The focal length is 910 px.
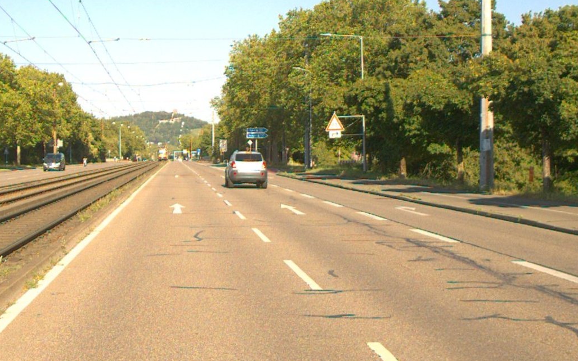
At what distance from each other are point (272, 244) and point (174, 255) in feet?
7.89

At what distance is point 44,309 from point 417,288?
4.40 m

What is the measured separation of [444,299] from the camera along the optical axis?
1001 centimetres

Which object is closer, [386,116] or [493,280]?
[493,280]

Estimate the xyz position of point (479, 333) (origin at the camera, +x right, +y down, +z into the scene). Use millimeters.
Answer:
(1641, 1264, 8139)

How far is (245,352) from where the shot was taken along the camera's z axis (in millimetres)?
7092

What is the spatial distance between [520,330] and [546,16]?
6772 centimetres

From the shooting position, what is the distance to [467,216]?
2390 cm

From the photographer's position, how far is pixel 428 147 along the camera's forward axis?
4877 cm

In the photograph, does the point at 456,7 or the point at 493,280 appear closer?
the point at 493,280

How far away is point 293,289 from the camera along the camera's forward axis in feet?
34.4

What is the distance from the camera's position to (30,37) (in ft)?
109

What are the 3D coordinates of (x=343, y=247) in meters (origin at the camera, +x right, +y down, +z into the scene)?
(0.89, 1.07, 15.38)

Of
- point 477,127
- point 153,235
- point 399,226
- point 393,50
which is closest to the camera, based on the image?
point 153,235

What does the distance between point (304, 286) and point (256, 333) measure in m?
2.87

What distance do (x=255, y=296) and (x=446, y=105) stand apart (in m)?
29.1

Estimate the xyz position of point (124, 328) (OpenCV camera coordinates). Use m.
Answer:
(-1.46, 1.25, 8.00)

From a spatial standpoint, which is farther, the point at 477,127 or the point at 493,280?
the point at 477,127

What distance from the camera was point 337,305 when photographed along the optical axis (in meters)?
9.52

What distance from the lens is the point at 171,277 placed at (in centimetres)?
1139

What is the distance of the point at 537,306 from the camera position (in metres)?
9.73

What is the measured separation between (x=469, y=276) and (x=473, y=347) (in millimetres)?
4504

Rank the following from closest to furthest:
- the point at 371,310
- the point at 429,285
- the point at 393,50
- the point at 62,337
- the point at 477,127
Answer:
the point at 62,337
the point at 371,310
the point at 429,285
the point at 477,127
the point at 393,50
